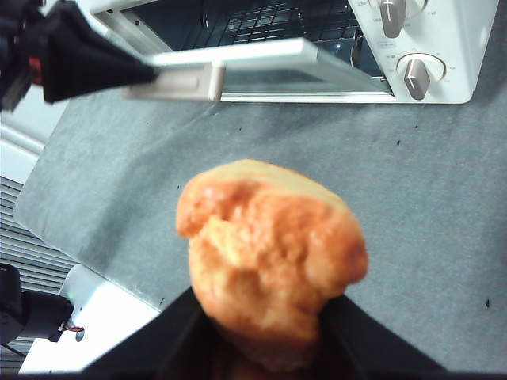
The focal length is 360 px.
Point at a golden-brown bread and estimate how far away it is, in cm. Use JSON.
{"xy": [270, 261], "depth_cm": 7.8}
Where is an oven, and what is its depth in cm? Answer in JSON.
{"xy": [451, 47], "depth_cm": 25.7}
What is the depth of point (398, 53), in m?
0.278
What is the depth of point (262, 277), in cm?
7.8
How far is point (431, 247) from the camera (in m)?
0.307
